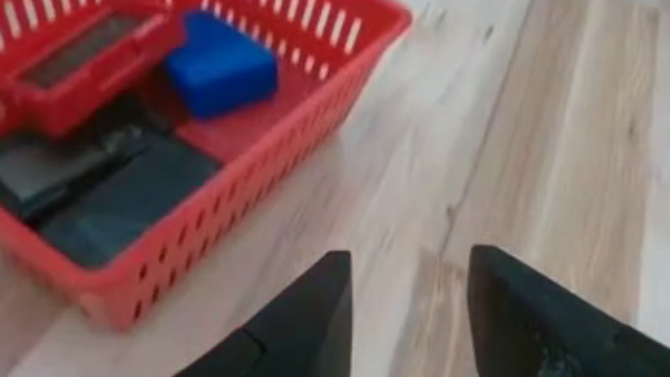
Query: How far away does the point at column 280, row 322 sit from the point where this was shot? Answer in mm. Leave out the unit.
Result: 76
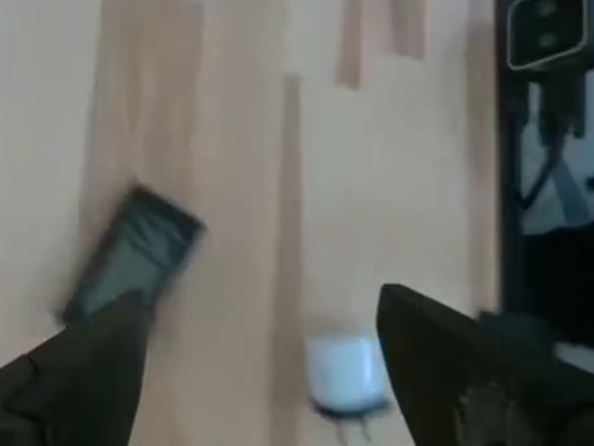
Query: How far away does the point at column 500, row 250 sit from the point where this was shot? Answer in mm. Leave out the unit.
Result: 317
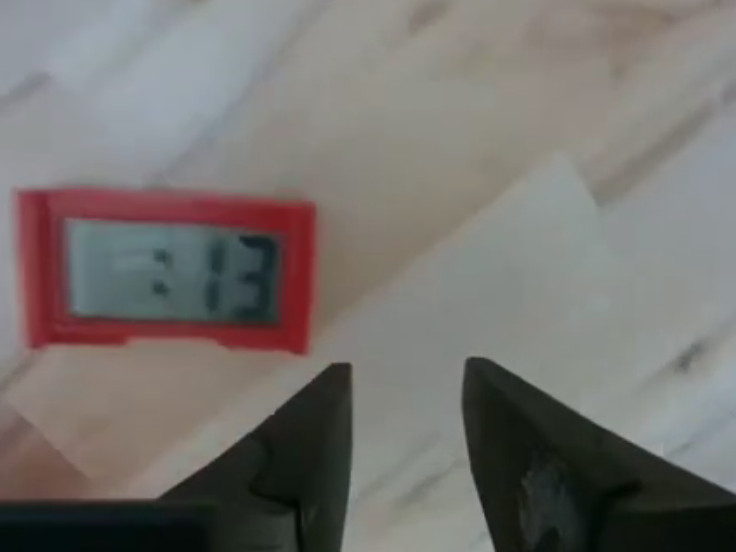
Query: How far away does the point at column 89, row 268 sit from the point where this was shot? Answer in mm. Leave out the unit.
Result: 125
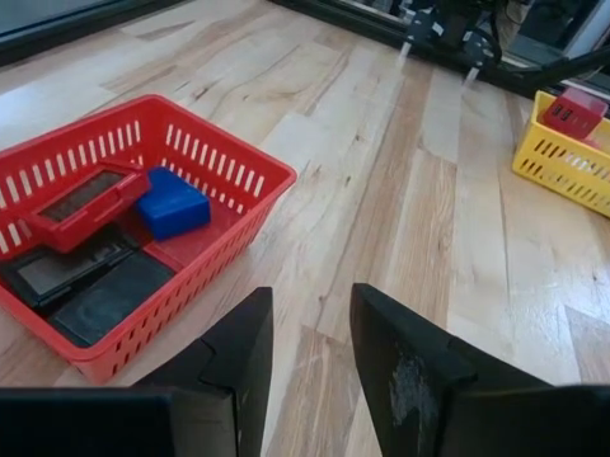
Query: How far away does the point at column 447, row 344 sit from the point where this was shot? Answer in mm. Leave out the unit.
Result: 72
